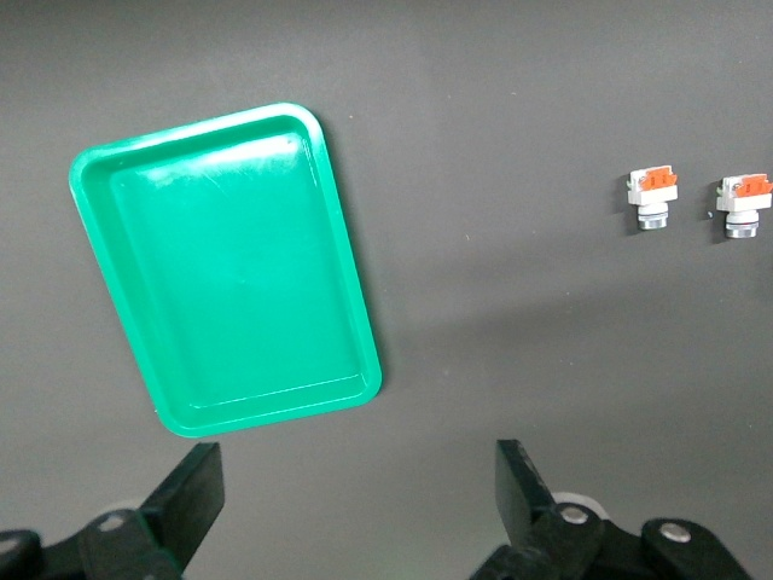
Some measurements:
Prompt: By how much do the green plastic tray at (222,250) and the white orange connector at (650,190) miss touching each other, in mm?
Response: ~294 mm

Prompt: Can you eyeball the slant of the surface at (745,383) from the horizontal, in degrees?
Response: ~0 deg

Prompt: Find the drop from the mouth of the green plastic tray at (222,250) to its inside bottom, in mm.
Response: ~28 mm

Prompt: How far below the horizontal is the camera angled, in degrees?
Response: ~76 deg

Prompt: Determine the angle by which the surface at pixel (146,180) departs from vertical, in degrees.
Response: ~90 deg

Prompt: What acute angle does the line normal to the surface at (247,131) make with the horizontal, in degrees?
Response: ~31 deg

